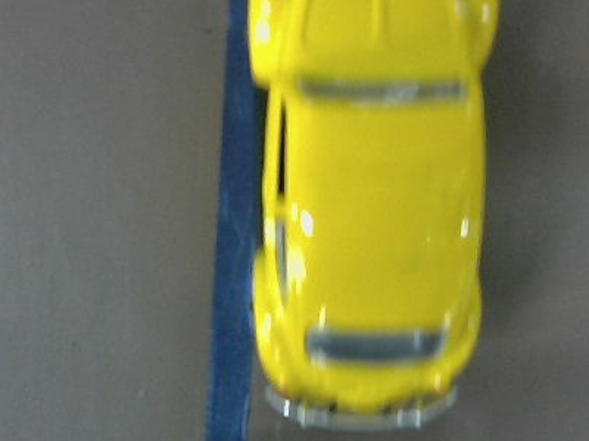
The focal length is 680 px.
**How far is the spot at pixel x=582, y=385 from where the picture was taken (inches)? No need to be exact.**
The camera sees the spot at pixel x=582, y=385 at a depth of 6 inches.

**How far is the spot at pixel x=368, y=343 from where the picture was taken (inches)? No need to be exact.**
The camera sees the spot at pixel x=368, y=343 at a depth of 5 inches.

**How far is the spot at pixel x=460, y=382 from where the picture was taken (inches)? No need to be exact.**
The camera sees the spot at pixel x=460, y=382 at a depth of 6 inches.

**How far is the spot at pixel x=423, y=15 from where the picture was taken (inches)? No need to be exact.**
The camera sees the spot at pixel x=423, y=15 at a depth of 5 inches.

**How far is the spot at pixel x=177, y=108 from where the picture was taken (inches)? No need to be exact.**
The camera sees the spot at pixel x=177, y=108 at a depth of 6 inches.

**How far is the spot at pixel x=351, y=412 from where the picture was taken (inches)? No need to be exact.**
The camera sees the spot at pixel x=351, y=412 at a depth of 5 inches.

